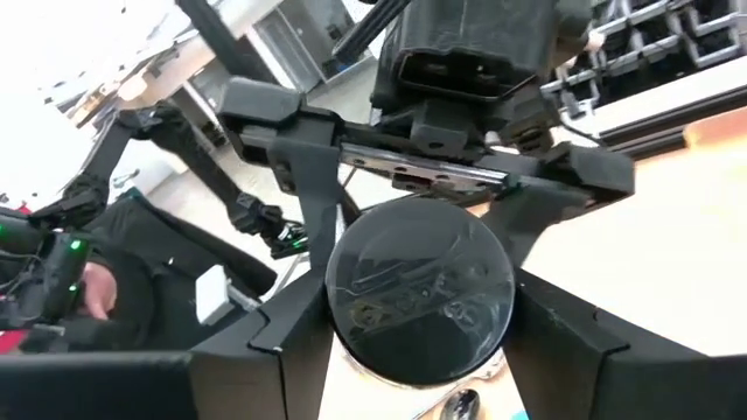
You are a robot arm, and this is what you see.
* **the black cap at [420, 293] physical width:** 4.2 centimeters.
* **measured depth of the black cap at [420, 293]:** 8.6 centimeters.
